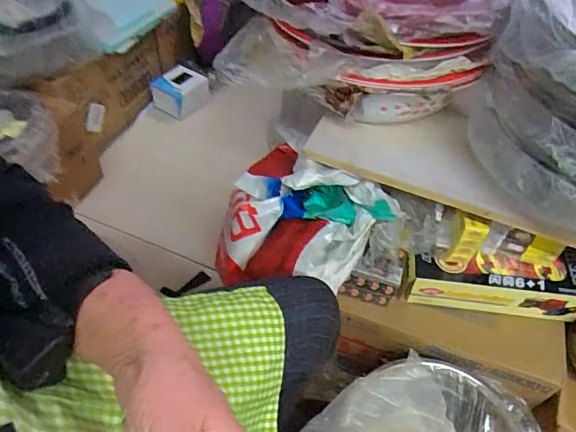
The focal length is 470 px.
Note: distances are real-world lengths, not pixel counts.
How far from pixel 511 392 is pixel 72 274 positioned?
71.2 centimetres

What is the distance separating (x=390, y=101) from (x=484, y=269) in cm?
34.4

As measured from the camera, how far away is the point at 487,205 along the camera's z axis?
0.648 m

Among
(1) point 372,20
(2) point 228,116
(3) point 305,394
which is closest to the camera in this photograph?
(1) point 372,20

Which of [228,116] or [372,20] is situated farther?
[228,116]

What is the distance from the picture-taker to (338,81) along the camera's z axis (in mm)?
623

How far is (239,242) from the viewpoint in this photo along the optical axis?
2.516 feet

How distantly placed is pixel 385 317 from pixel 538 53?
0.467m

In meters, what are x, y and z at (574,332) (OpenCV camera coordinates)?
(0.477, 0.195, 0.769)

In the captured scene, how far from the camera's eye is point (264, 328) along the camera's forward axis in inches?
20.10

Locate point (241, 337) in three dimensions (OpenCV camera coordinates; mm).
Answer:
(-49, 128, 496)

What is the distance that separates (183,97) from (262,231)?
79.5 centimetres

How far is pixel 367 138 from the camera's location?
76.7cm

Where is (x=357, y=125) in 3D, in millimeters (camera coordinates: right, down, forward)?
(114, -147, 762)

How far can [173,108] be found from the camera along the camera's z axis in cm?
142.8

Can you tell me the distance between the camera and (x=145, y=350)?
0.970ft

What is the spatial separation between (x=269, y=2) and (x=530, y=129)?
36.7cm

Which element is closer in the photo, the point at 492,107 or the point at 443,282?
the point at 492,107

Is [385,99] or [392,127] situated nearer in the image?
[385,99]

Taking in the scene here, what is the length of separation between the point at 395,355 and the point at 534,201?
38.9cm

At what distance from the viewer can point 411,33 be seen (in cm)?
57.2

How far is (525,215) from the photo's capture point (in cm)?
61.3

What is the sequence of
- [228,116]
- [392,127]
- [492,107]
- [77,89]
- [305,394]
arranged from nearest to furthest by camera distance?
[492,107]
[392,127]
[305,394]
[77,89]
[228,116]
